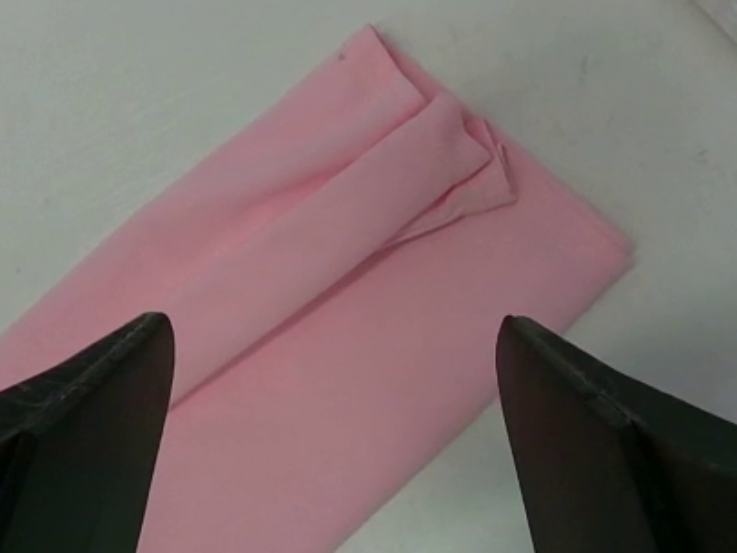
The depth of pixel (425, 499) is 319mm.
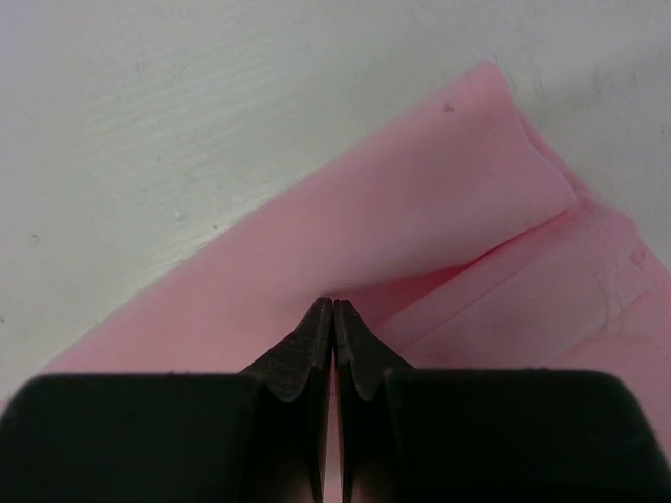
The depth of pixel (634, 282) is 155mm.
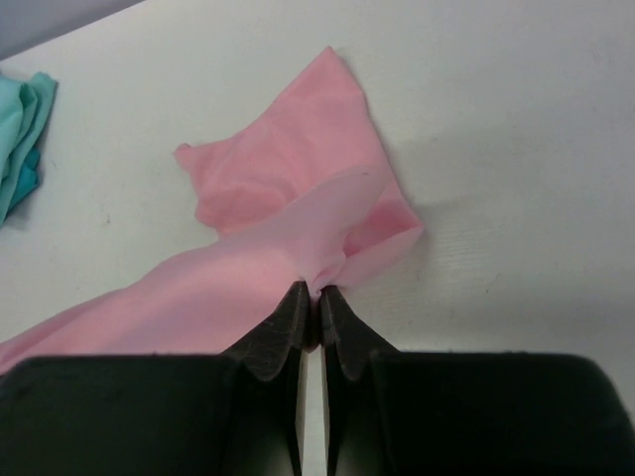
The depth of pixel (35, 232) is 527mm.
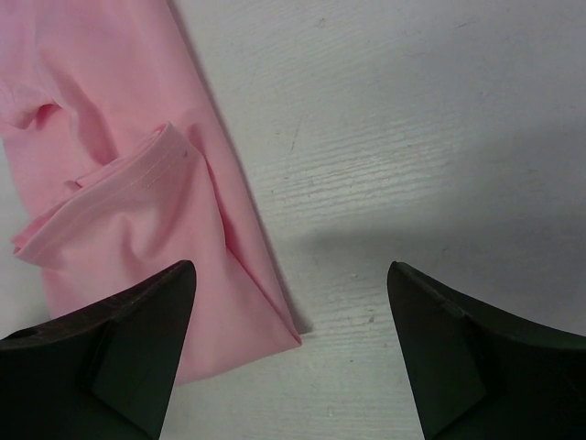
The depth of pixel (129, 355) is 91mm.
